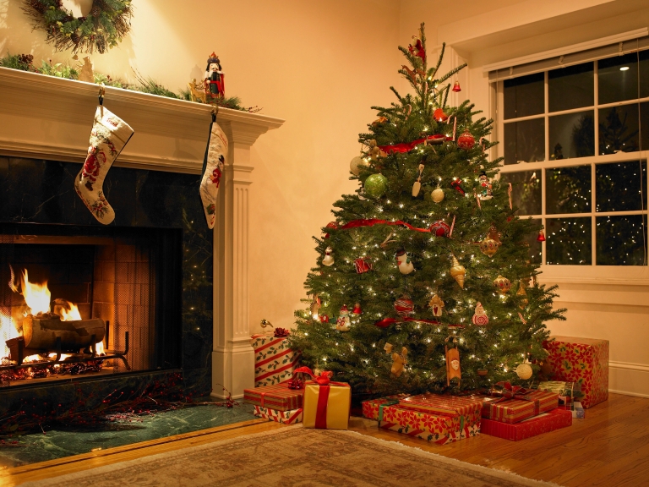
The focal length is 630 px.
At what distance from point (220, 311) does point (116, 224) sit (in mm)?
844

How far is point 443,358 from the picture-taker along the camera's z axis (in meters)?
3.29

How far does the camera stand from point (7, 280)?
10.8 feet

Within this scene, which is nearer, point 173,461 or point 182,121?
point 173,461

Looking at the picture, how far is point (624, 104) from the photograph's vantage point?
4469 mm

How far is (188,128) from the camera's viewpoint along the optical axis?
12.4 ft

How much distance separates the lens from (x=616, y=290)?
4336 mm

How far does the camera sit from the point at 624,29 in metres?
4.42

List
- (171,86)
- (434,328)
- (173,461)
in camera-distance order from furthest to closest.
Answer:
(171,86), (434,328), (173,461)

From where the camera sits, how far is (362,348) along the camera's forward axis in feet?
11.3

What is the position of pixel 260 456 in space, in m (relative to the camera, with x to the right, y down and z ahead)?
(-0.27, 0.92, 2.73)

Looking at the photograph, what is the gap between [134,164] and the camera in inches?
141

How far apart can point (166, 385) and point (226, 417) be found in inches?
19.3

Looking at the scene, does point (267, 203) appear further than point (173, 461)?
Yes

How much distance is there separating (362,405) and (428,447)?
26.1 inches

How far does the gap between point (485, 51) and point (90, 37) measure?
10.1 feet

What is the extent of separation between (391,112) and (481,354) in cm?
141

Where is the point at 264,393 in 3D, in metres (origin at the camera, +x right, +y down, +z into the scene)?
(-0.33, 0.82, 3.46)

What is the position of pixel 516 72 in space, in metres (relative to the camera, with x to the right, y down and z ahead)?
(1.50, -1.33, 4.94)

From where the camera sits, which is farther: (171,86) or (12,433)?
(171,86)

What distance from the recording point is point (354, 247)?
139 inches

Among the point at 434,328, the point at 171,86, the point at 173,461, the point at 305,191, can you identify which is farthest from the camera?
the point at 305,191

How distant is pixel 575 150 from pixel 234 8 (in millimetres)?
2668
